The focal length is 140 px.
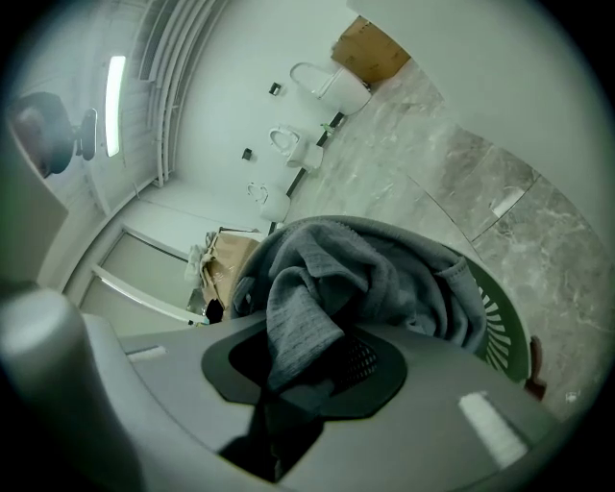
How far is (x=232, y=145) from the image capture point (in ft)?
6.464

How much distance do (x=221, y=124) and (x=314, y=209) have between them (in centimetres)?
211.5

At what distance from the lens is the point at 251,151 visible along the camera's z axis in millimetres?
2059

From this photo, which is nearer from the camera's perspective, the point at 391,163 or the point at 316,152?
the point at 391,163

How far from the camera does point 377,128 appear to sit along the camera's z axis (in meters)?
0.815

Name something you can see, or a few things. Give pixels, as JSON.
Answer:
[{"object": "basket", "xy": [504, 332]}, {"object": "cloth", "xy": [299, 332]}]

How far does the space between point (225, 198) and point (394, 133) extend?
294.7cm

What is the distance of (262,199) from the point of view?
2325 millimetres

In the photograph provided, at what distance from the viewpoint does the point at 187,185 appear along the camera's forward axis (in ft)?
7.588

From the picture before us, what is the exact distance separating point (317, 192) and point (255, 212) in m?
1.887

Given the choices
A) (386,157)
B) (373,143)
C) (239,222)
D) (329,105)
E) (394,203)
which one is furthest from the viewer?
(239,222)

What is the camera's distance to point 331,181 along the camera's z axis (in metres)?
1.195

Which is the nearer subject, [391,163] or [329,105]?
[391,163]

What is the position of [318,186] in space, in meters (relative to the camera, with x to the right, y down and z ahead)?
(0.105, -0.541, 1.424)

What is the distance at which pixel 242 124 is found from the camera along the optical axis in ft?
5.748

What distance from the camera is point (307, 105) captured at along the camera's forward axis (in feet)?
5.230

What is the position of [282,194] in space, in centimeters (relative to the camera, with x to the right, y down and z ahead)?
(-42.1, -76.5, 235.7)

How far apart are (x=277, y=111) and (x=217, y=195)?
1.905 metres
